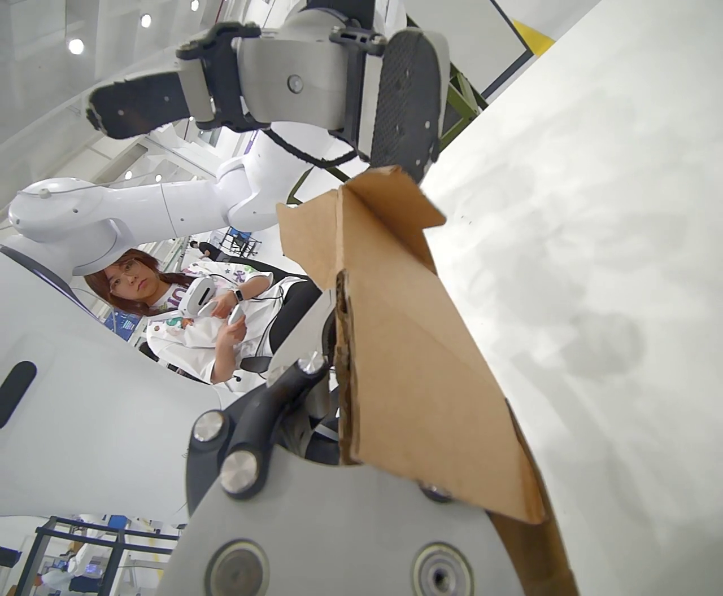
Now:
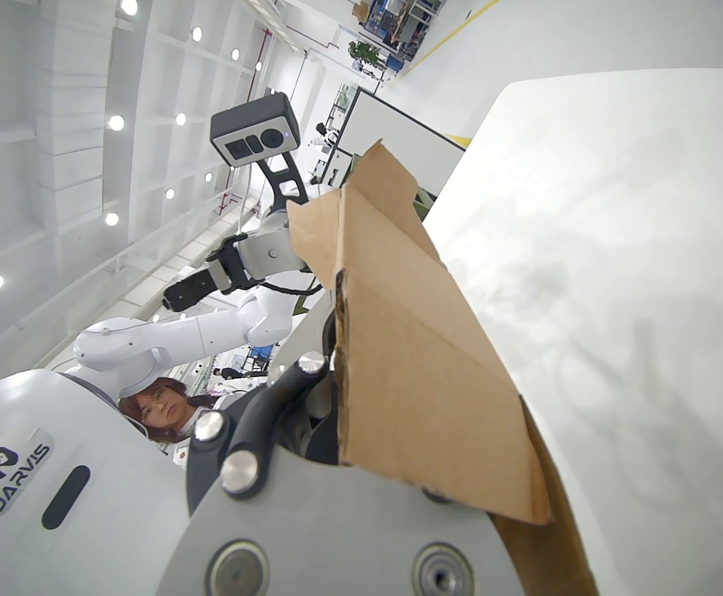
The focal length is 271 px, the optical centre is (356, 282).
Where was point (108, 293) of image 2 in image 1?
[74, 138]
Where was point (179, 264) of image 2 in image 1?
hidden
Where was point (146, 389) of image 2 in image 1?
[113, 263]
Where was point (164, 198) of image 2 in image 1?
[139, 26]
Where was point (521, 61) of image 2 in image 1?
out of view
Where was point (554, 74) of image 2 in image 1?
out of view
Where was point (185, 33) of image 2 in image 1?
out of view
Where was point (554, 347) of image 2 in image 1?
[616, 341]
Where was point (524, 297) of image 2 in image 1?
[594, 267]
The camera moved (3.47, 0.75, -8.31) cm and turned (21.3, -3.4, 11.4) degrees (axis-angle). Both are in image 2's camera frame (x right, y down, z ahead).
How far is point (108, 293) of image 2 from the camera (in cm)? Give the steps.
In image 1: (74, 138)
Lens distortion: too large to triangulate
Depth by eye ≈ 465.5 cm
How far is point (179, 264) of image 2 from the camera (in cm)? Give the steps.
In image 1: hidden, so can't triangulate
Depth by eye ≈ 558.8 cm
